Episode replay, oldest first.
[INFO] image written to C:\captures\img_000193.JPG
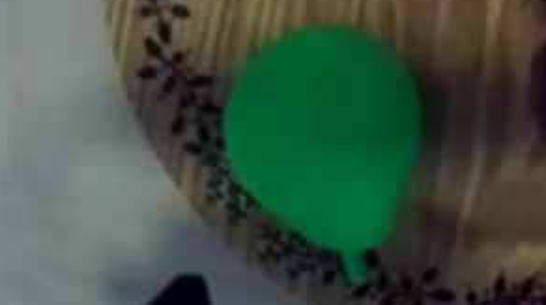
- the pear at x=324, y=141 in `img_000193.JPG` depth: 0.23 m
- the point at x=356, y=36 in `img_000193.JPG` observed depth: 0.23 m
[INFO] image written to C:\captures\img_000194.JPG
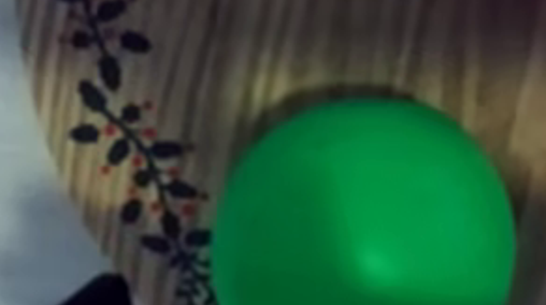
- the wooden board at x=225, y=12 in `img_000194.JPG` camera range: 0.18 m
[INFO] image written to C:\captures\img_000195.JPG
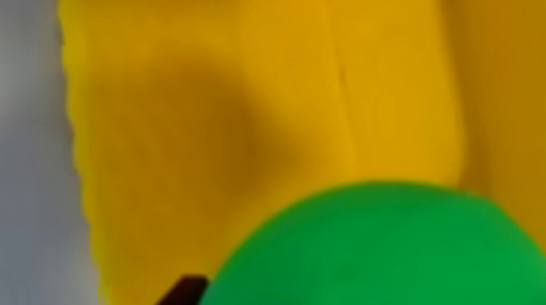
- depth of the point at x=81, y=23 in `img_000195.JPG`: 0.26 m
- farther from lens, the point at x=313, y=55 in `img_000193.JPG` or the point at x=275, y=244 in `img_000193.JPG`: the point at x=275, y=244 in `img_000193.JPG`
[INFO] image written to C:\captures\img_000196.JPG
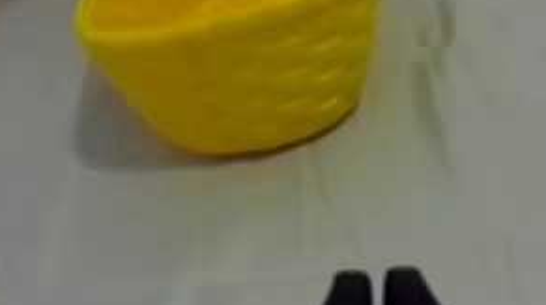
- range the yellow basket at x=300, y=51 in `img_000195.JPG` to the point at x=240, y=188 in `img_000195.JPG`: 0.07 m
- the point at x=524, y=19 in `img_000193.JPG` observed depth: 0.26 m
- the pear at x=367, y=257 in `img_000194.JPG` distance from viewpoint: 0.13 m
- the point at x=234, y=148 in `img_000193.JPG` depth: 0.24 m
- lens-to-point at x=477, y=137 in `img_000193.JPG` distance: 0.28 m
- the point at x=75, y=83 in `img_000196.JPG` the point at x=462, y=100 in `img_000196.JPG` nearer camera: the point at x=462, y=100 in `img_000196.JPG`
